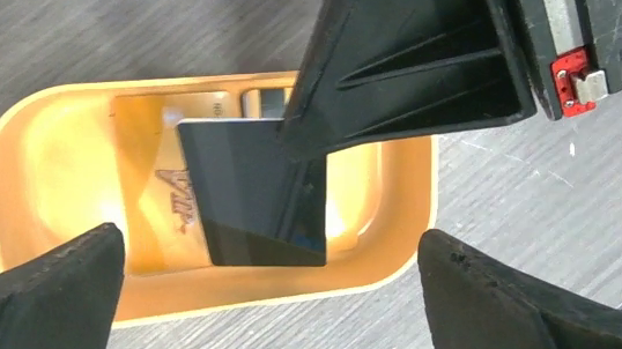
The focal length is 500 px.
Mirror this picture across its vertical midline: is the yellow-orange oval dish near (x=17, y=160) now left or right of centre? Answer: right
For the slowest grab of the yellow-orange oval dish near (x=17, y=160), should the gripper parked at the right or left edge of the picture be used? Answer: right
